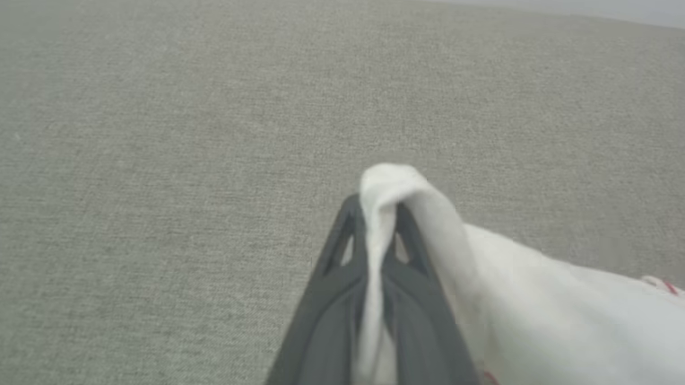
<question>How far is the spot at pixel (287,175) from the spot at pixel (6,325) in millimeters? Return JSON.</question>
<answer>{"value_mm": 134}</answer>
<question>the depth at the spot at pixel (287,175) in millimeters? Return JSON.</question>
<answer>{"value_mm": 242}</answer>
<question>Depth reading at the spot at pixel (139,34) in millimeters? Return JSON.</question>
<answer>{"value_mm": 350}</answer>
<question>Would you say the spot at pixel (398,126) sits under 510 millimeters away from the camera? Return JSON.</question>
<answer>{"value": true}</answer>
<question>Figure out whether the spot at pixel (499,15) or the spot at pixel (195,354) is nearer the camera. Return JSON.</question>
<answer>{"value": "spot at pixel (195,354)"}</answer>
